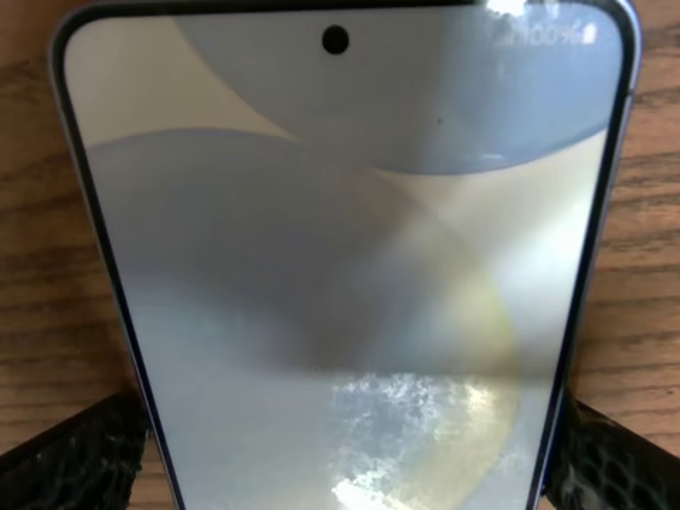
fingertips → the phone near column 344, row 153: 5.6 centimeters
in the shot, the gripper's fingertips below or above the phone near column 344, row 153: below
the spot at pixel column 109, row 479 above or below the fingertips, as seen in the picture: below
